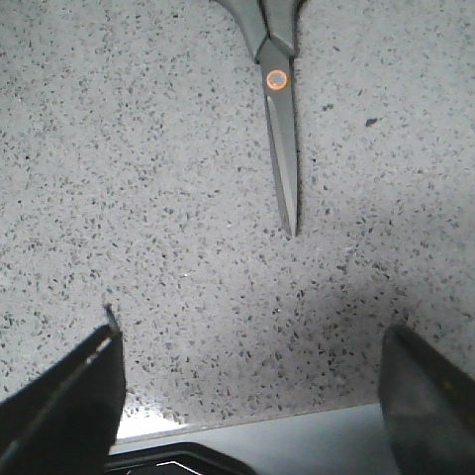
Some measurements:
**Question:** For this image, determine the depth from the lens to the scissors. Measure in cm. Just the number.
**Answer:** 26.0

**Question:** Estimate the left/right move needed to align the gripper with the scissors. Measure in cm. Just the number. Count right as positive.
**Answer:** 0.7

